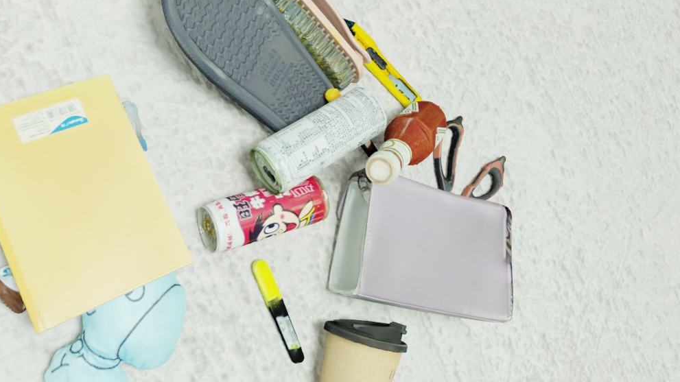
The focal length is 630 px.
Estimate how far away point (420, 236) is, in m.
0.677
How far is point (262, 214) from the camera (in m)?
0.641
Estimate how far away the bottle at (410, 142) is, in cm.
71.2
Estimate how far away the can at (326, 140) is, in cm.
66.6
